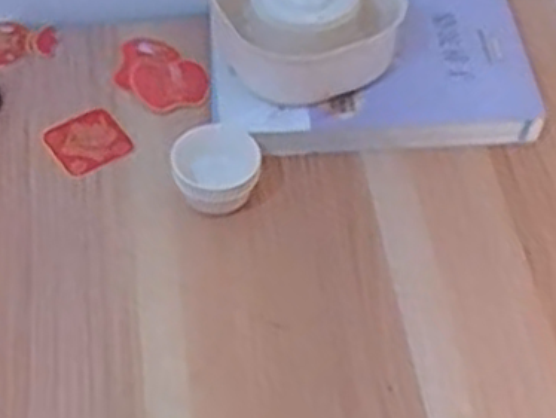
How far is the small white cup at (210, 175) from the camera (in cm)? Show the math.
Opposite edges: (216, 123), (215, 216)
Physical span ≈ 6.4 cm
Apparent span = √((216 - 215)² + (216 - 123)²) = 93 px
Focal length ≈ 960 px
Depth = focal length · physical span / apparent span = 960 · 6.4 / 93 = 66.1 cm
